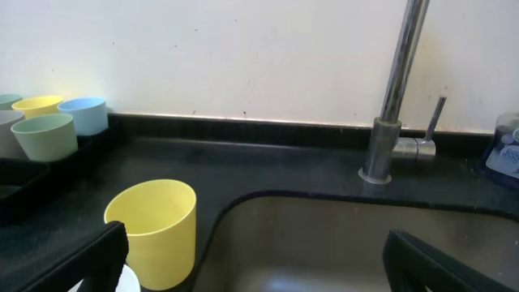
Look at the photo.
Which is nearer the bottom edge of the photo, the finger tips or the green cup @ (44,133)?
the finger tips
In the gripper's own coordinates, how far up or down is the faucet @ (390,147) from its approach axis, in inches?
down by 3.9
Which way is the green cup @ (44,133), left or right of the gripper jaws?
left
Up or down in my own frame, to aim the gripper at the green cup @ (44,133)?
down
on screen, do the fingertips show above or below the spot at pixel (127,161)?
below
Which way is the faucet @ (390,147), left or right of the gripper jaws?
right
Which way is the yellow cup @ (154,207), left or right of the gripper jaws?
left
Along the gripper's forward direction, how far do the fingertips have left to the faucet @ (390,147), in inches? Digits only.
10.1
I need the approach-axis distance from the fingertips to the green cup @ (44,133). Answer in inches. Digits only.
10.0
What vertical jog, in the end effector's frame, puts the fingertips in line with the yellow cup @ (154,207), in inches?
down by 4.1
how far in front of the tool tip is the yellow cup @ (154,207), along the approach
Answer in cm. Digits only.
13.0
